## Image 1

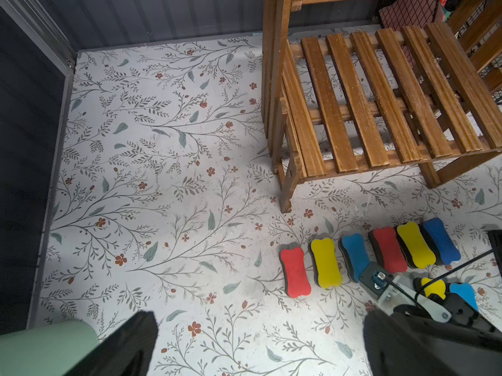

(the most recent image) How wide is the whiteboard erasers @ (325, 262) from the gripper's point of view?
Roughly 3.9 cm
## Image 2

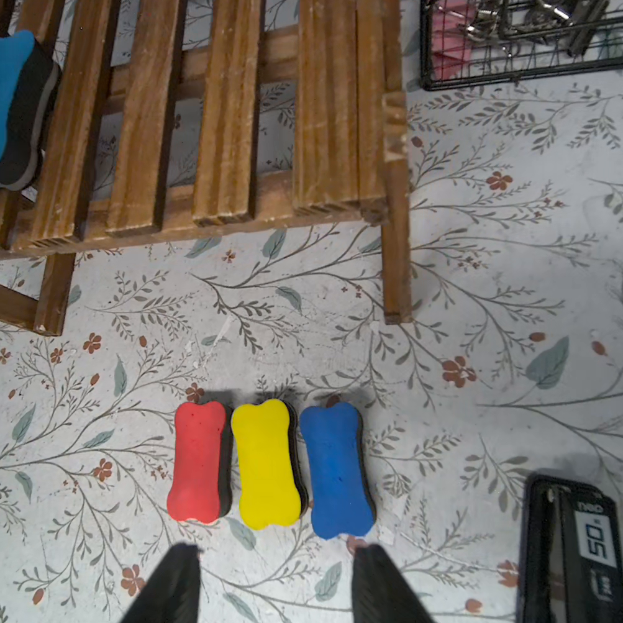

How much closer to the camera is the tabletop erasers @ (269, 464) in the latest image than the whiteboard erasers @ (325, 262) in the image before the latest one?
9.1 cm
